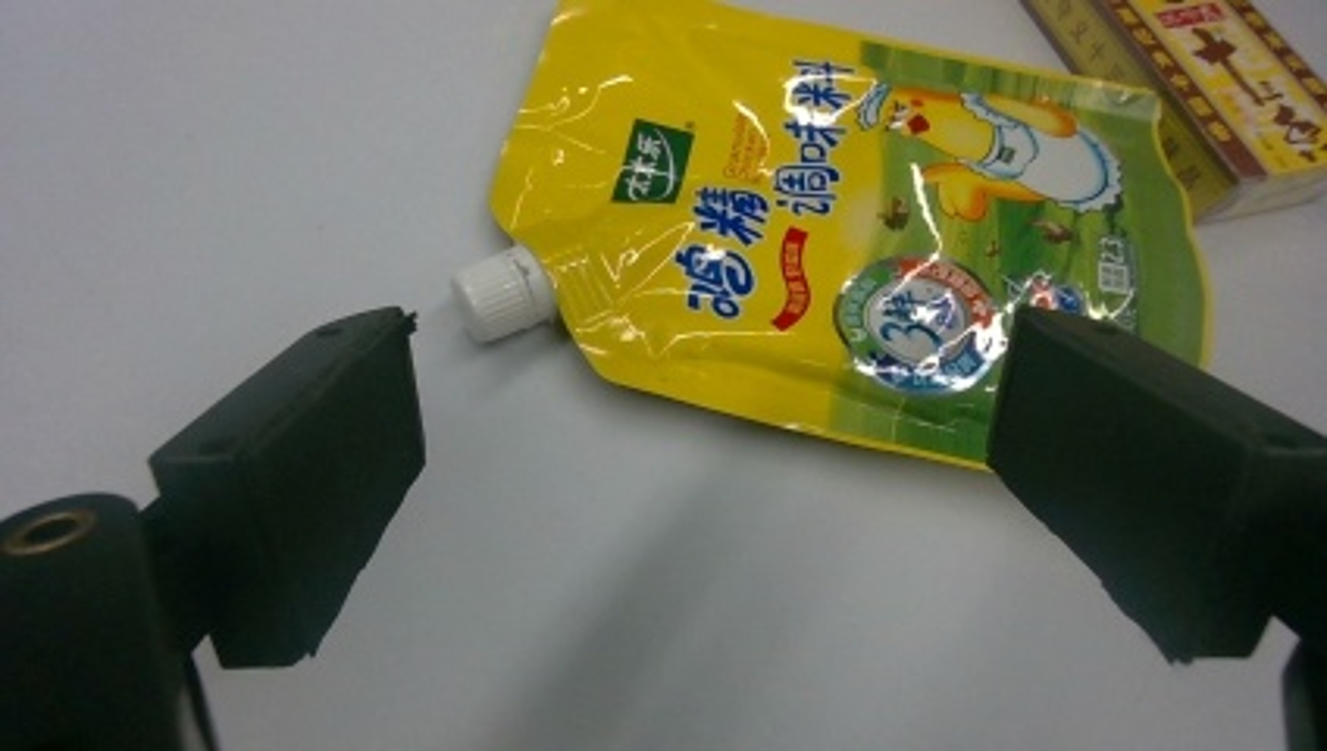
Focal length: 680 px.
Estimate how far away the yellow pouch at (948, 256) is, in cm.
18.9
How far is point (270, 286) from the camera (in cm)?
18.4
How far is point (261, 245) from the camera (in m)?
0.19
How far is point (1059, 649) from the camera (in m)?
0.16
